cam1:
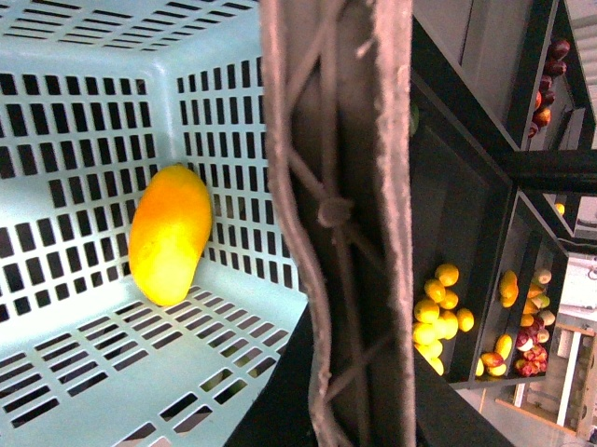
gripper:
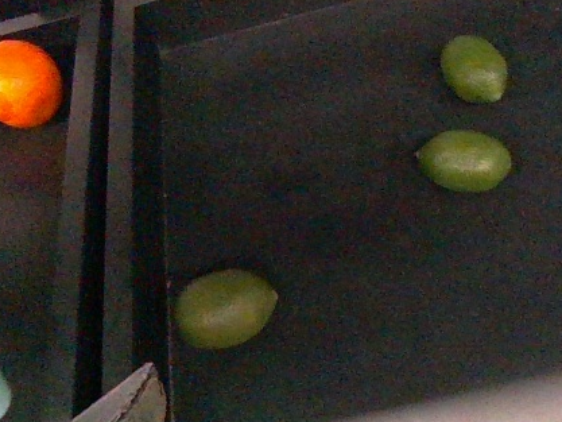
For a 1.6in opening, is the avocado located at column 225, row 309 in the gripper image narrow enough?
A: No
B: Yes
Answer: A
